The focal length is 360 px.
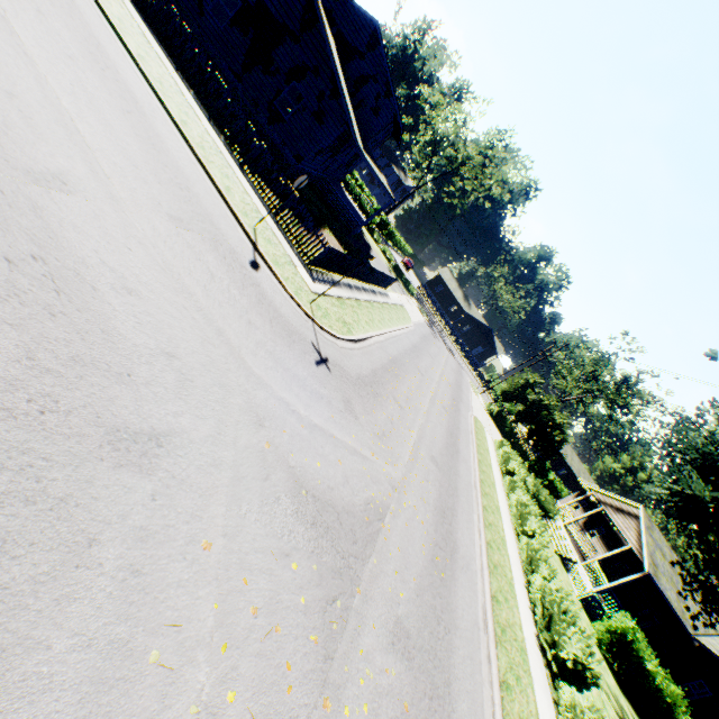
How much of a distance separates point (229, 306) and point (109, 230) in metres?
2.48

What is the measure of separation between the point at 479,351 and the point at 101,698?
75889mm

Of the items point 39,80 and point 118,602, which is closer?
point 118,602

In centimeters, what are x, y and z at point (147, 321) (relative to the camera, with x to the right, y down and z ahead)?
(-330, -59, 559)

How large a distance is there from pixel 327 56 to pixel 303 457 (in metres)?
21.1

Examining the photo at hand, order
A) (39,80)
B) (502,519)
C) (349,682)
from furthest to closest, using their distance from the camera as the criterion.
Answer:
(502,519), (39,80), (349,682)

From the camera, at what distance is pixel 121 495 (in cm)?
387

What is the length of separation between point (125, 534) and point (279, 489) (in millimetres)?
2521

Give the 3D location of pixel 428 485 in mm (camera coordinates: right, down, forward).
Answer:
(2294, 4197, 11938)

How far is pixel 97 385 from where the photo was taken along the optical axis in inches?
170

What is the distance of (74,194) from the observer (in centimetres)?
585

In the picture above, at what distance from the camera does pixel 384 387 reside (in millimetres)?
14102

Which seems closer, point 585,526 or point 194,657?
point 194,657

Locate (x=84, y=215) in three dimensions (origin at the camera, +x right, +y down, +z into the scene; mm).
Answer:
(-4417, -2322, 5781)

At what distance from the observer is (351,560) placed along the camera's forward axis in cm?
648

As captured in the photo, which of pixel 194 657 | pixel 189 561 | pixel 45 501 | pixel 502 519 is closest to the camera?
pixel 45 501

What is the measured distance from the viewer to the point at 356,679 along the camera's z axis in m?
5.10

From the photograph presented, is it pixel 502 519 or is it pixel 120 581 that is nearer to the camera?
pixel 120 581

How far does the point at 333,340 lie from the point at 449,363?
28102 mm

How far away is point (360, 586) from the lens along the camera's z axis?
6270 mm

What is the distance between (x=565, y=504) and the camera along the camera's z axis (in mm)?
31891

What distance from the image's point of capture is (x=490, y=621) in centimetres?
973

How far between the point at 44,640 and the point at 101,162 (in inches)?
304
